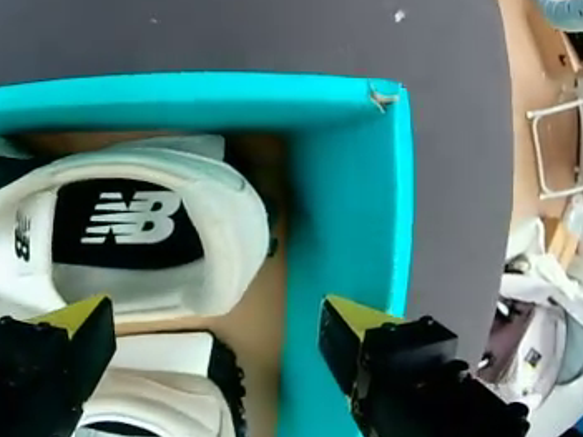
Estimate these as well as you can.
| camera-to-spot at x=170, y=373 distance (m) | 0.20 |
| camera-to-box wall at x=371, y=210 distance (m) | 0.12 |
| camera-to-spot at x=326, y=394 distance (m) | 0.17 |
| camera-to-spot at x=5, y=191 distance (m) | 0.11 |
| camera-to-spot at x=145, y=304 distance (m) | 0.15 |
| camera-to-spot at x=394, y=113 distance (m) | 0.10 |
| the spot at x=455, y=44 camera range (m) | 0.26 |
